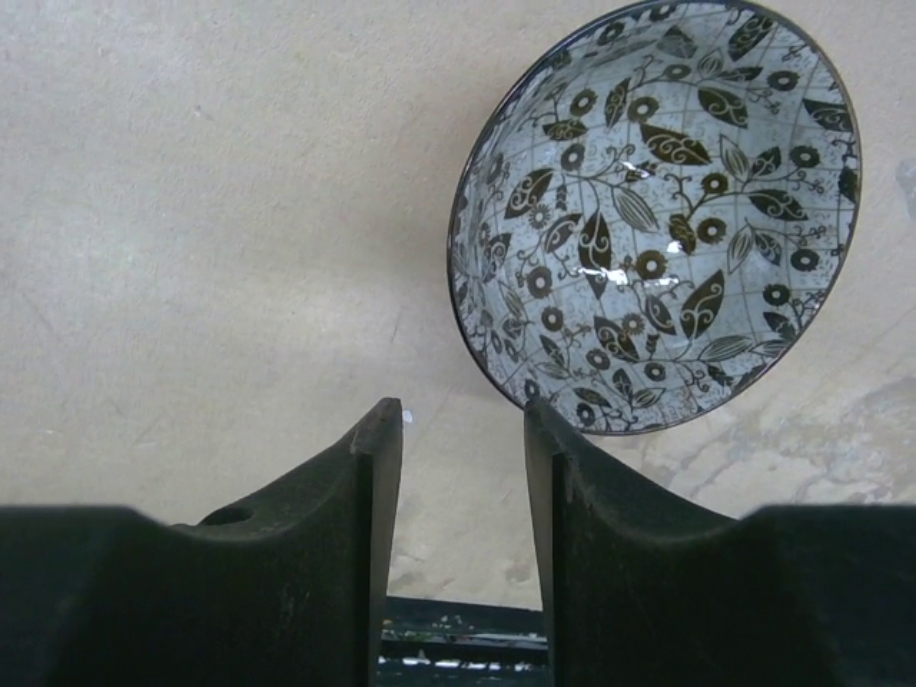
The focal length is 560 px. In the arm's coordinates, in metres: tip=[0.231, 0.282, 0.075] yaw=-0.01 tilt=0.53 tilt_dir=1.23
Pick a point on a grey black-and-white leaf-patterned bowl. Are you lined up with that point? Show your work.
Grey black-and-white leaf-patterned bowl: pixel (651, 215)
Going straight down, the gripper lands at: (432, 328)
Gap right in the image ≈ 0.071 m
Gap up in the image ≈ 0.042 m
Image right, in the arm's axes = (cos(yaw), sin(yaw)) = (cos(-0.01), sin(-0.01)) = (1.000, -0.010)
Image up, in the arm's axes = (-sin(yaw), cos(yaw)) = (0.010, 1.000)
Move = gap right * image right + gap up * image up = 0.071 * (1.000, -0.010) + 0.042 * (0.010, 1.000) = (0.071, 0.041) m
New position = tip + move = (0.231, 0.282) + (0.071, 0.041) = (0.302, 0.323) m
Length of the move = sqrt(0.071^2 + 0.041^2) = 0.082 m
Lined up (within 0.02 m)? 0.082 >= 0.02, so no
